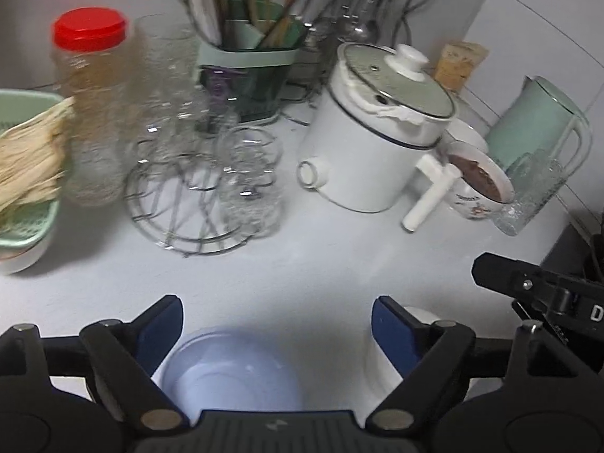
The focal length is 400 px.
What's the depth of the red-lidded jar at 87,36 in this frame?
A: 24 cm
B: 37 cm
B

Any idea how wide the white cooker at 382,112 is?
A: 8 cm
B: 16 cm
B

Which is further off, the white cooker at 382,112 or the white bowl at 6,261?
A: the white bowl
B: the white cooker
B

